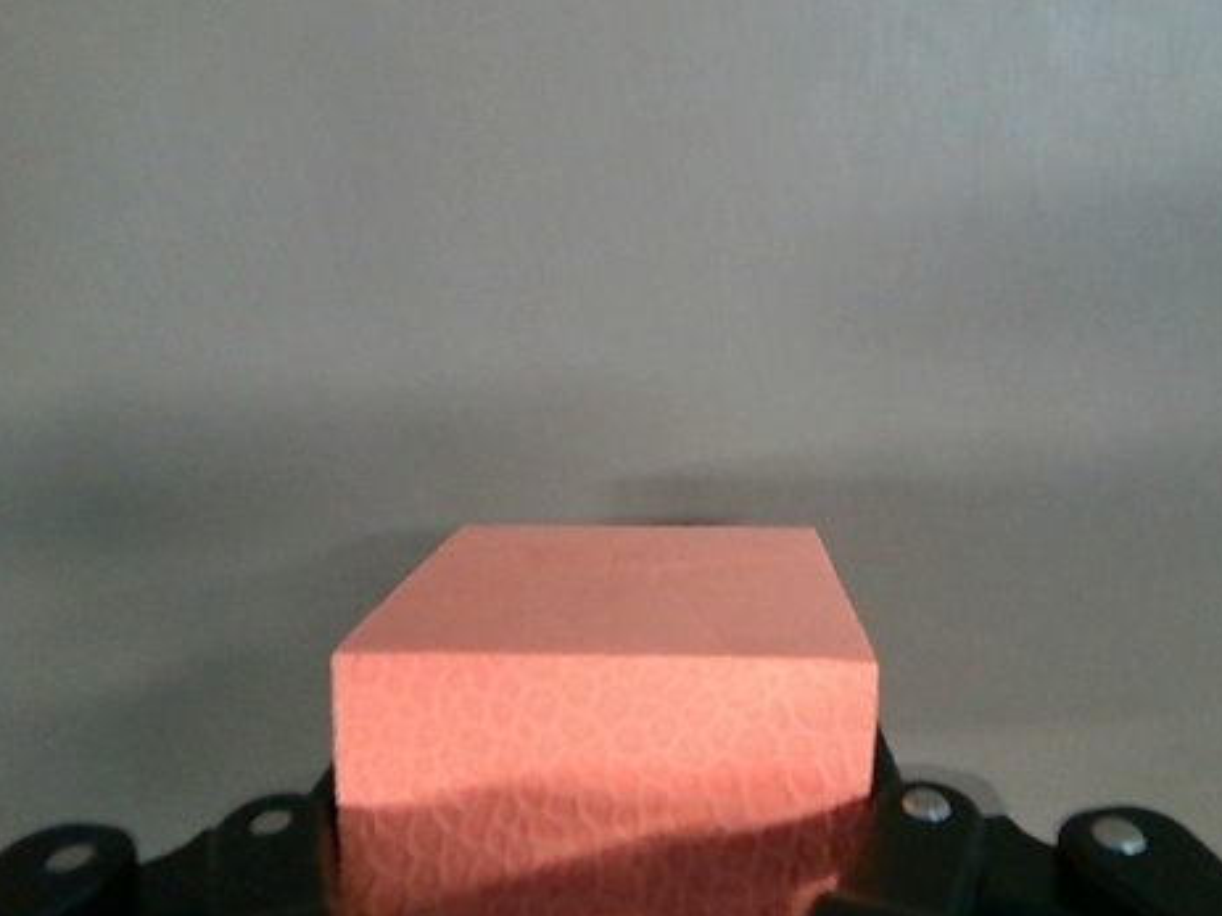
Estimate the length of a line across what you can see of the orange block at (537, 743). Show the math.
True size ~ 5.8 cm
Edge pixels: (336, 743), (872, 743)
Size in the image = 872 - 336 = 536 px
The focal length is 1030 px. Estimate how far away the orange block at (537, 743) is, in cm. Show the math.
Distance from the camera = focal length * true size / size in the image = 1030 * 5.8 / 536 = 11.1 cm
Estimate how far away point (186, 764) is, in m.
0.21
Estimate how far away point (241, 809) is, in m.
0.11
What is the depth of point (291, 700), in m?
0.21
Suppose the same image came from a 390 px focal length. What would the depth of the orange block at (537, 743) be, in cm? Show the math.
Distance from the camera = focal length * true size / size in the image = 390 * 5.8 / 536 = 4.2 cm
